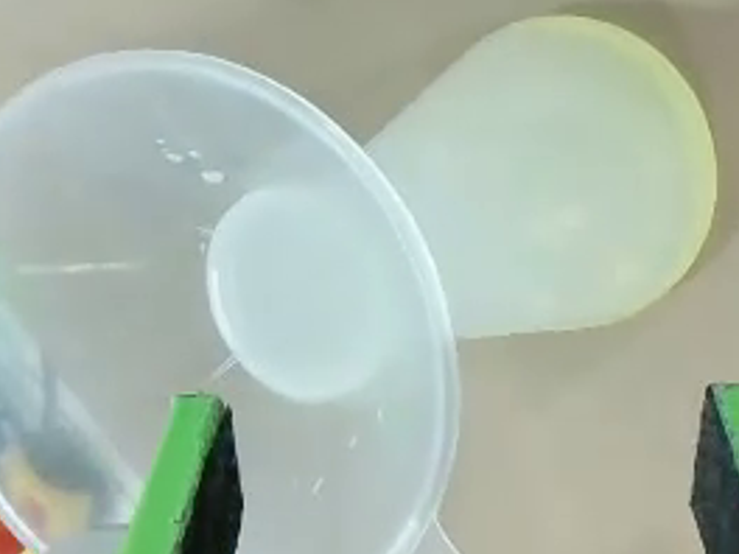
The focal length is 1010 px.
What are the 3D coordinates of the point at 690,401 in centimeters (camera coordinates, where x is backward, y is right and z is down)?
(-34.1, 11.1, 4.5)

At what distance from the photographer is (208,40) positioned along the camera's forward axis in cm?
41.5

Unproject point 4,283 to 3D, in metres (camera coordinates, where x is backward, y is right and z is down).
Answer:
(-0.183, -0.069, 0.002)

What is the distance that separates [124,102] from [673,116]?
0.19 m

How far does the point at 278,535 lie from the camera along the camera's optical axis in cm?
18.3

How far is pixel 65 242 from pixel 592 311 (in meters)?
0.17

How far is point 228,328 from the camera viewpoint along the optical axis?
219mm

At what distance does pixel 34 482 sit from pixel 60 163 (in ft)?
0.20

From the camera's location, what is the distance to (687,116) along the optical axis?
305 millimetres

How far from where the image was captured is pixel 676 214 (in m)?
0.29

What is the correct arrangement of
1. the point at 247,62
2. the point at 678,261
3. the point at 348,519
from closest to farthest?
1. the point at 348,519
2. the point at 678,261
3. the point at 247,62

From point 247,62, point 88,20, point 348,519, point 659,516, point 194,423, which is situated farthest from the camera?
point 88,20

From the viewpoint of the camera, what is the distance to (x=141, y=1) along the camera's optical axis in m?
0.43

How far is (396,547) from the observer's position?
5.86 inches

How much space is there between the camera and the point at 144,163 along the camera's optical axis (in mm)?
184

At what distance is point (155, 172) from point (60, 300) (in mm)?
32

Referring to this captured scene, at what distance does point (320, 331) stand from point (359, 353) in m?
0.01

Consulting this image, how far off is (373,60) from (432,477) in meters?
0.25

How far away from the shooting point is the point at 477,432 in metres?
0.39

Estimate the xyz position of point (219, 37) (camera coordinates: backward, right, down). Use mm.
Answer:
(-411, -63, -99)

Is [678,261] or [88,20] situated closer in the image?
[678,261]

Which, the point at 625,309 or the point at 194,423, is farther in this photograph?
the point at 625,309
